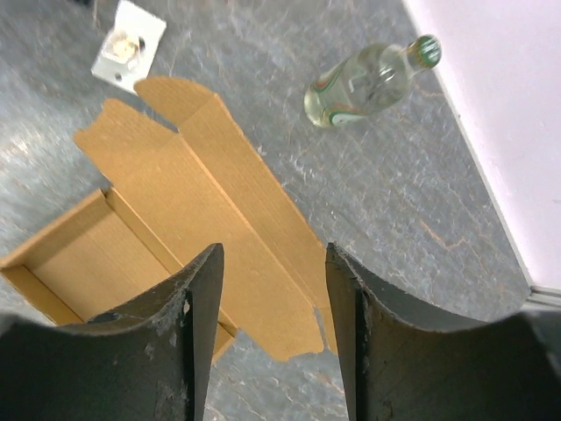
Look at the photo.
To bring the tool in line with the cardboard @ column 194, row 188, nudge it left.
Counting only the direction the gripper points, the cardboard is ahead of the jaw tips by 3.8 in.
